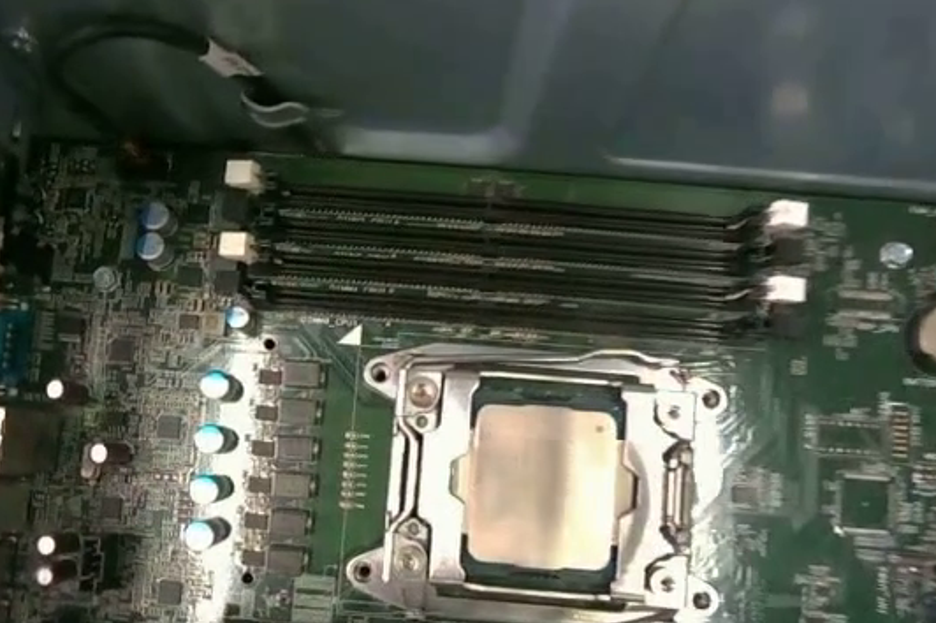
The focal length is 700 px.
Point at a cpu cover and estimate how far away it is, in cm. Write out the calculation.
Position in the image: (428, 472)
Endpoints: (389, 478), (714, 496)
Span in the image = √((714 − 389)² + (496 − 478)²) = 325 px
True span ≈ 9.1 cm
Distance from the camera = focal length × true span ÷ span in the image = 700 × 9.1 ÷ 325 = 19.6 cm
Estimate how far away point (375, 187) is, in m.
0.203
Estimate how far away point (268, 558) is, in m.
0.191
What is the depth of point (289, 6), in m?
0.144
